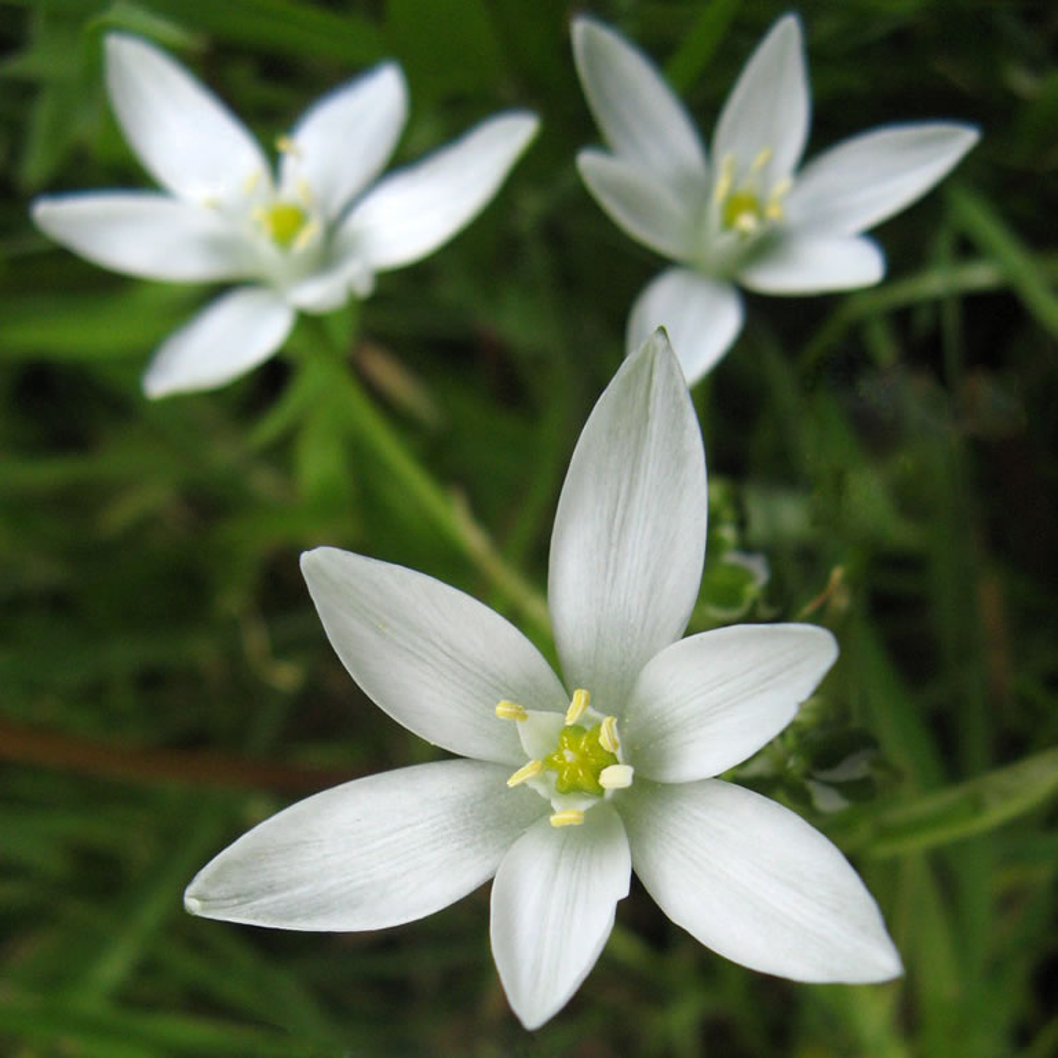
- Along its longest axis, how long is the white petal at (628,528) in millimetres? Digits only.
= 19
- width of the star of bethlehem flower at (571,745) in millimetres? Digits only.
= 33
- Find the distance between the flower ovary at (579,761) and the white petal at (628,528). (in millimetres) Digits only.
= 13
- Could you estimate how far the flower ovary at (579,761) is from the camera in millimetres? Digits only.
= 98
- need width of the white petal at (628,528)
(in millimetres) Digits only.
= 8
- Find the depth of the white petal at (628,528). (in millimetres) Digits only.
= 94
